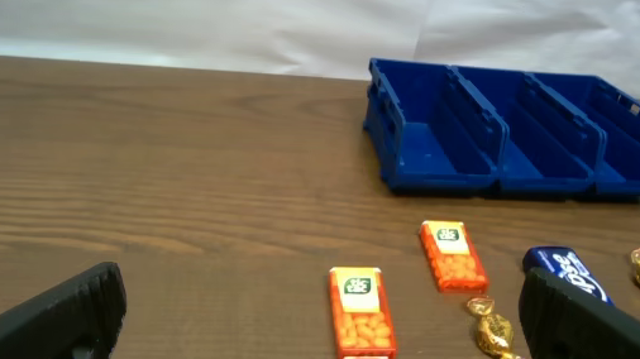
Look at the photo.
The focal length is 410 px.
Q1. Would lifting the gold-wrapped candy located at (495, 329) straight up in the picture leave it on the right side of the image?
A. no
B. yes
A1. B

Q2. If every pixel's y were replaced by height minus y, which side would the gold-wrapped candy located at (495, 329) land on, right or left?
A. right
B. left
A2. A

